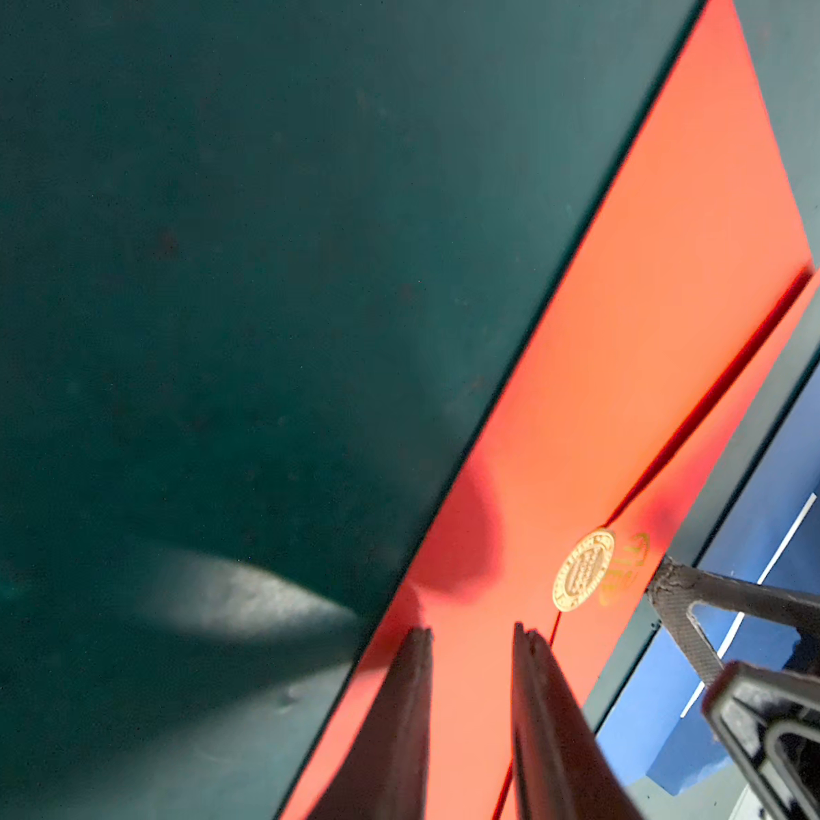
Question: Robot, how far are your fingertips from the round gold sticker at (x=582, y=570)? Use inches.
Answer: 1.7 inches

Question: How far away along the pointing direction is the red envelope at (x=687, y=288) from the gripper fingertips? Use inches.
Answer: 1.9 inches

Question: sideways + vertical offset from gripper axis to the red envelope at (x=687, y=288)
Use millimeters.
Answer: right 51 millimeters; up 59 millimeters

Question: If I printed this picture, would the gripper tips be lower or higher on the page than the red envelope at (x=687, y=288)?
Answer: lower

